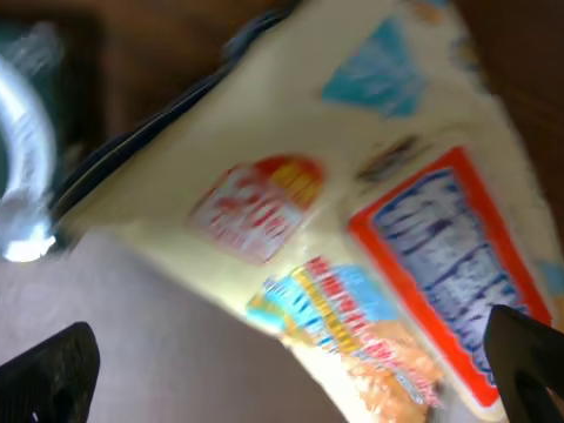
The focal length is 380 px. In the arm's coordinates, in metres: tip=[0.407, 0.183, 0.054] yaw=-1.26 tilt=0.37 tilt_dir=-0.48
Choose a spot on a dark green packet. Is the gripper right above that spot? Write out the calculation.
Dark green packet: pixel (6, 109)
Where the gripper would land: (254, 298)
Error right in the image ≈ -0.066 m
Error up in the image ≈ 0.059 m
Image right, in the arm's axes = (cos(yaw), sin(yaw)) = (cos(-1.26), sin(-1.26)) = (0.306, -0.952)
Image up, in the arm's axes = (-sin(yaw), cos(yaw)) = (0.952, 0.306)
Move = error right × image right + error up × image up = -0.066 × (0.306, -0.952) + 0.059 × (0.952, 0.306) = (0.036, 0.081) m
New position = tip + move = (0.407, 0.183) + (0.036, 0.081) = (0.443, 0.264) m
Length of the move = √(0.036² + 0.081²) = 0.089 m
Lined up (within 0.02 m)? 0.089 ≥ 0.02, so no
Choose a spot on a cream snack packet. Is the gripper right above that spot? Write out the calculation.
Cream snack packet: pixel (329, 199)
Where the gripper would land: (254, 298)
Error right in the image ≈ 0.020 m
Error up in the image ≈ 0.034 m
Image right, in the arm's axes = (cos(yaw), sin(yaw)) = (cos(-1.26), sin(-1.26)) = (0.306, -0.952)
Image up, in the arm's axes = (-sin(yaw), cos(yaw)) = (0.952, 0.306)
Move = error right × image right + error up × image up = 0.020 × (0.306, -0.952) + 0.034 × (0.952, 0.306) = (0.038, -0.009) m
New position = tip + move = (0.407, 0.183) + (0.038, -0.009) = (0.445, 0.174) m
Length of the move = √(0.038² + (-0.009)²) = 0.039 m
Lined up (within 0.02 m)? 0.039 ≥ 0.02, so no
